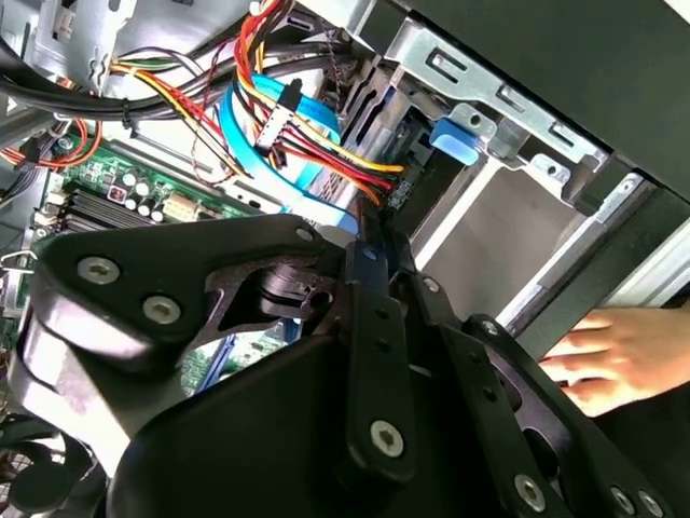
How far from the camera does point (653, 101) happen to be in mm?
126

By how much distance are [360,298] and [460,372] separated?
0.026m

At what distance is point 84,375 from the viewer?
6.7cm

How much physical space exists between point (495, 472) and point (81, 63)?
0.248 meters

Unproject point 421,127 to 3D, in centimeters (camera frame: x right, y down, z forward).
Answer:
(2.7, -4.5, 14.7)

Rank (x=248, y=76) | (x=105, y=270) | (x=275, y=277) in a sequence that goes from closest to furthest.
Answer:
(x=105, y=270)
(x=275, y=277)
(x=248, y=76)

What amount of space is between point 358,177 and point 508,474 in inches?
4.18

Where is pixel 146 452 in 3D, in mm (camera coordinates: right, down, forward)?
(-26, 26, 55)

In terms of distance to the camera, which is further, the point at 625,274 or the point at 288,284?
the point at 625,274

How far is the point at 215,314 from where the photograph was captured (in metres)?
0.094

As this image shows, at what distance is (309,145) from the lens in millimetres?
142

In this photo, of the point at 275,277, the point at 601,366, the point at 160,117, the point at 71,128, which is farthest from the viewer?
the point at 601,366

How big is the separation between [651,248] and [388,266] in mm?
100

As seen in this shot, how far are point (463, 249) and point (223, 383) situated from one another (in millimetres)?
215

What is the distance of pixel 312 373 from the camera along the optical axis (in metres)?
0.080

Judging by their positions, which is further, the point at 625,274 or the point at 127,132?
the point at 127,132

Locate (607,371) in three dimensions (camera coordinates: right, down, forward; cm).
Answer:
(23.2, 10.1, 37.2)

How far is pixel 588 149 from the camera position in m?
0.137

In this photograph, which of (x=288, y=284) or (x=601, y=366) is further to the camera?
(x=601, y=366)

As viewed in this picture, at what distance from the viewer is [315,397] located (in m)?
0.075

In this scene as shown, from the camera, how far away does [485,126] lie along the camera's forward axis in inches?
5.56

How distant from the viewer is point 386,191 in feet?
0.497

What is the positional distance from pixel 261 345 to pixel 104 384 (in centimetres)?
31.3
